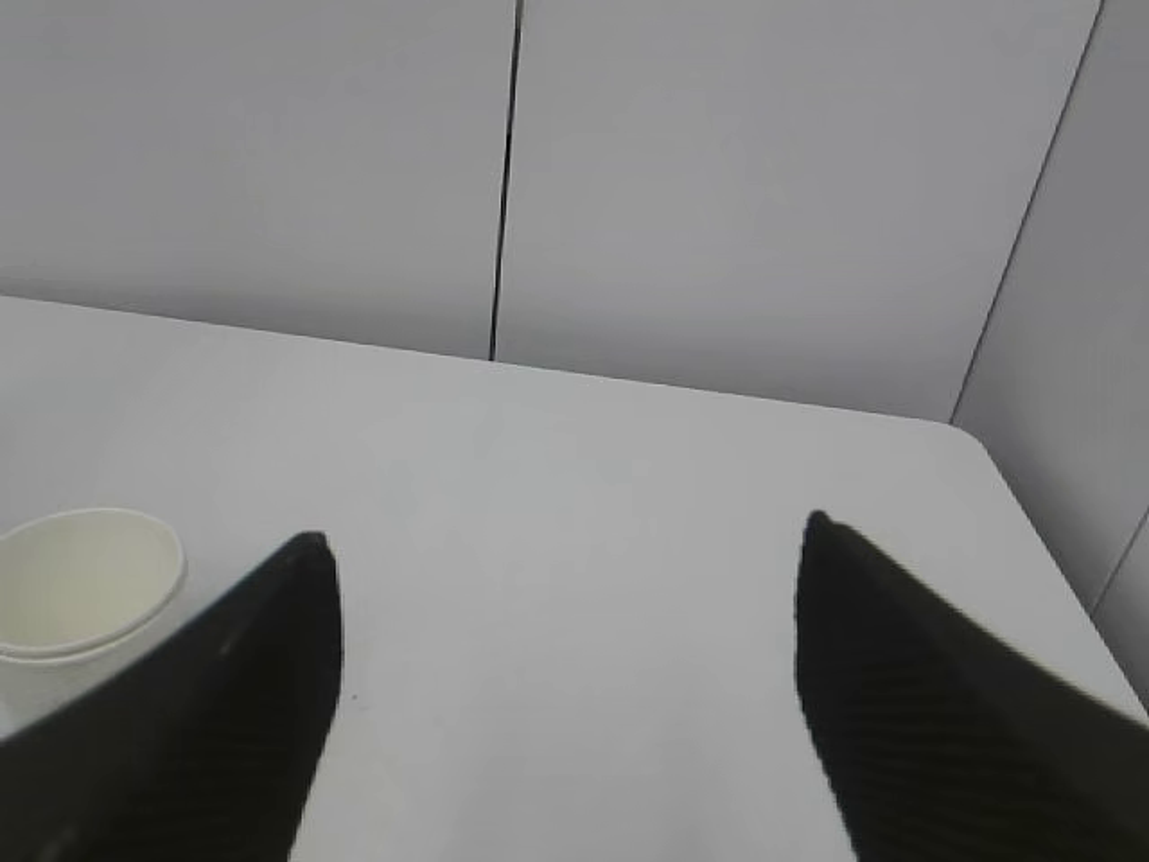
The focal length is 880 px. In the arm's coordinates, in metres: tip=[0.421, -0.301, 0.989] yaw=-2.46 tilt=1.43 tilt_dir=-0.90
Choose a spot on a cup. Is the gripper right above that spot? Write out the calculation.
Cup: pixel (81, 582)
Where the gripper would land: below the image
Gap right in the image ≈ -0.166 m
Gap up in the image ≈ 0.168 m
Image right, in the arm's axes = (cos(yaw), sin(yaw)) = (cos(-2.46), sin(-2.46)) = (-0.777, -0.630)
Image up, in the arm's axes = (-sin(yaw), cos(yaw)) = (0.630, -0.777)
Move = gap right · image right + gap up · image up = -0.166 · (-0.777, -0.630) + 0.168 · (0.630, -0.777) = (0.235, -0.026) m
Target = tip + move = (0.421, -0.301) + (0.235, -0.026) = (0.656, -0.327) m
Distance to move = √(0.235² + (-0.026)²) = 0.236 m
Lined up (within 0.02 m)? 0.236 ≥ 0.02, so no
